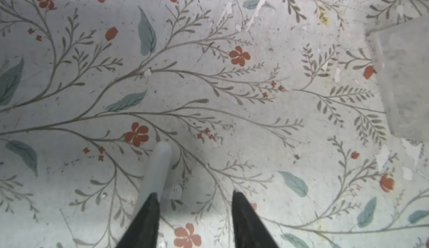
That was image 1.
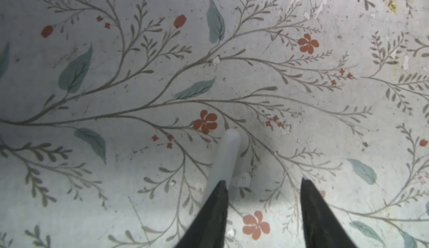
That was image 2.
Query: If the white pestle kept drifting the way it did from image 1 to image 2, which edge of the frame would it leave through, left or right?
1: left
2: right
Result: 2
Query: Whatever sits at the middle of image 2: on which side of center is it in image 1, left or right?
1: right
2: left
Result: 2
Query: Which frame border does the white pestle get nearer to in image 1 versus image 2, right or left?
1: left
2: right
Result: 1
